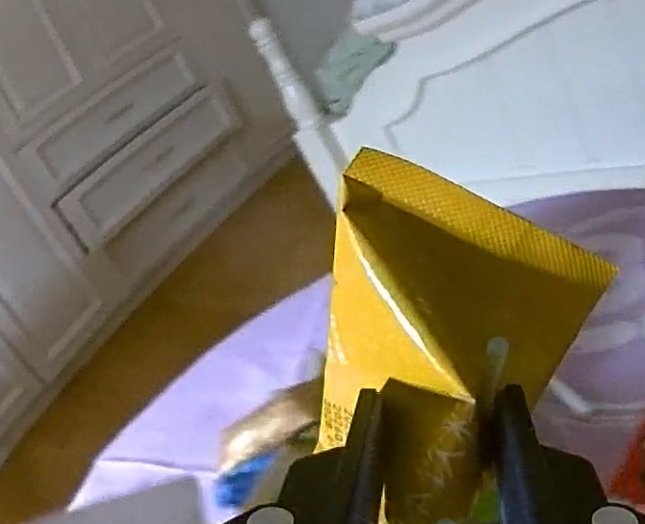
Q1. Tell me the distance between the camera and the point at [122, 195].
A1. About 2.18m

Q2. I need the actual distance from the point at [122, 195] to the point at [248, 61], not the on-screen one.
A2. About 0.88m

Q3. What is the distance between the point at [227, 99] and the point at [357, 306], measured point to point?
A3. About 2.53m

Q4. Is the point at [227, 99] nearer to the camera than the point at [357, 306], or the other way round?
A4. The point at [357, 306]

Q5. how far behind the point at [27, 447], depth-wise, is the point at [310, 195]?
A5. About 0.41m

